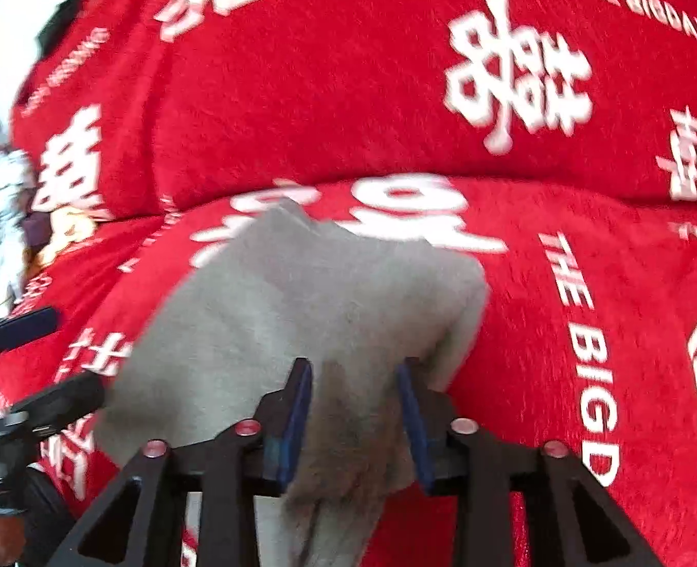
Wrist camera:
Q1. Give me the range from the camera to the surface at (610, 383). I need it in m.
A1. 0.163 m

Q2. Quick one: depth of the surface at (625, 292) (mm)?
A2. 215 mm

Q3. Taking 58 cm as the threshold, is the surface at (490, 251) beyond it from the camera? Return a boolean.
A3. false

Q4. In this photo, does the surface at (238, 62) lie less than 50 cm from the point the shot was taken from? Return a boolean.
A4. true

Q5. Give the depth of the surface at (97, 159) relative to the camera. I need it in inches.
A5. 18.0 in

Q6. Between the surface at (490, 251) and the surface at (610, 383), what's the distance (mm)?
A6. 165 mm

